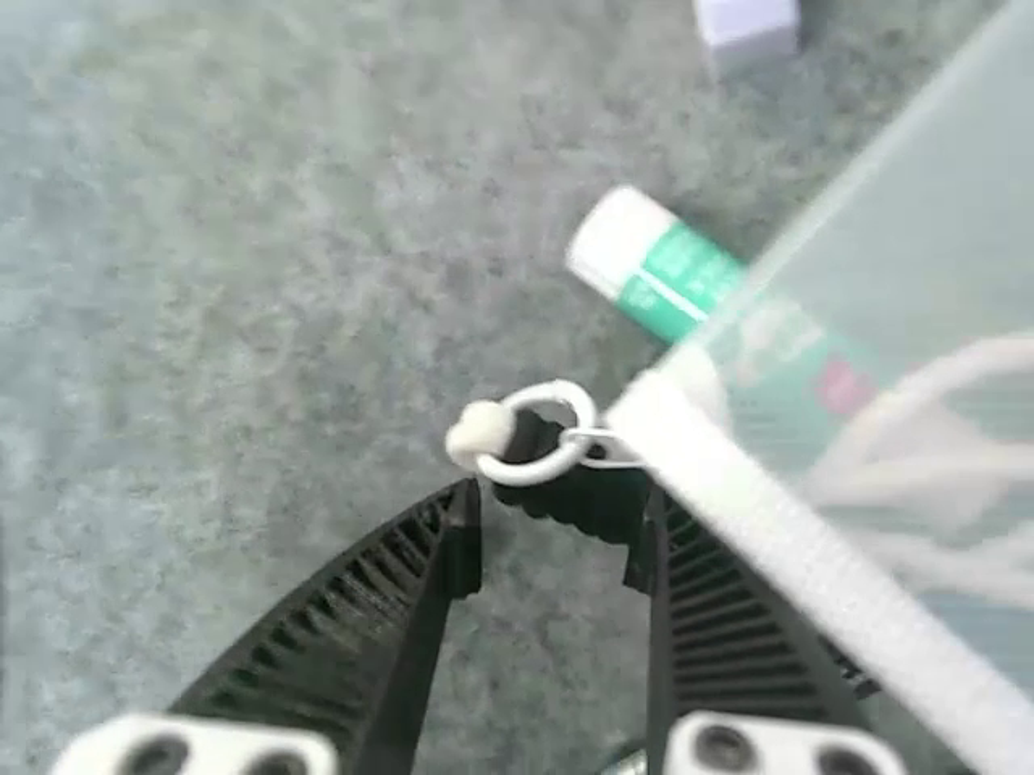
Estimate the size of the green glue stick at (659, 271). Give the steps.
True span ≈ 3.3 cm
Edges: (585, 218), (713, 309)
Span in pixels = √((713 − 585)² + (309 − 218)²) = 157 px
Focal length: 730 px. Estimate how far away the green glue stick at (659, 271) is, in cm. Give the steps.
Depth = focal length × true span / span in pixels = 730 × 3.3 / 157 = 15.3 cm
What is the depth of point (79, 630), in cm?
20.4
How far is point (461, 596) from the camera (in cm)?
12.0
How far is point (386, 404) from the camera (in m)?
0.179
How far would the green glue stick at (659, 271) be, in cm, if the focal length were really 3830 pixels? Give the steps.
Depth = focal length × true span / span in pixels = 3830 × 3.3 / 157 = 80.5 cm
